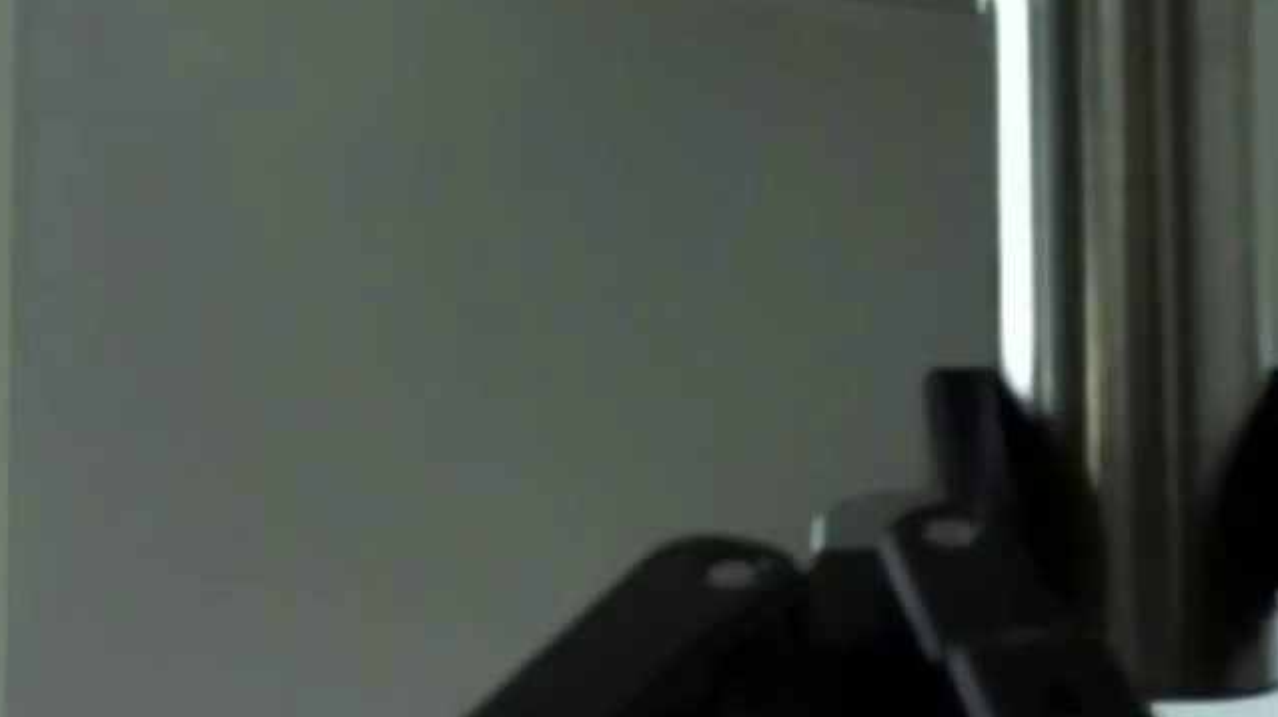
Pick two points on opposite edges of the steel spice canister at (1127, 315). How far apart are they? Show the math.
True span ~ 2.8 cm
Opposite edges: (999, 318), (1265, 313)
Apparent span = sqrt((1265 - 999)**2 + (318 - 313)**2) = 266 px
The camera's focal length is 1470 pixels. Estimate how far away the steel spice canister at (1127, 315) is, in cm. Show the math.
Depth = focal length * true span / apparent span = 1470 * 2.8 / 266 = 15.5 cm
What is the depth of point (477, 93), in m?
0.834
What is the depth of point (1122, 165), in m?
0.150
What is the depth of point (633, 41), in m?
0.891
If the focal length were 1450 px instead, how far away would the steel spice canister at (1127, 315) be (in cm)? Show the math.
Depth = focal length * true span / apparent span = 1450 * 2.8 / 266 = 15.3 cm
